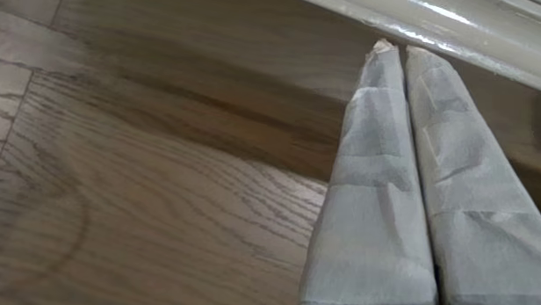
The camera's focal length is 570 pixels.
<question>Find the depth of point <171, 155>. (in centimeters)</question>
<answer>~71.2 centimeters</answer>
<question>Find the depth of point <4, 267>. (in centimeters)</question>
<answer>~69.5 centimeters</answer>
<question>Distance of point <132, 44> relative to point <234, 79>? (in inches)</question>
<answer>~5.0 inches</answer>
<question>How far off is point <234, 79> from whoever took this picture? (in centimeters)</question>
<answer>~71.8 centimeters</answer>
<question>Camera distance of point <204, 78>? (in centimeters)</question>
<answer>~71.4 centimeters</answer>
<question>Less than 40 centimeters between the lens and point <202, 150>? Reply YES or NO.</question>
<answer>NO</answer>
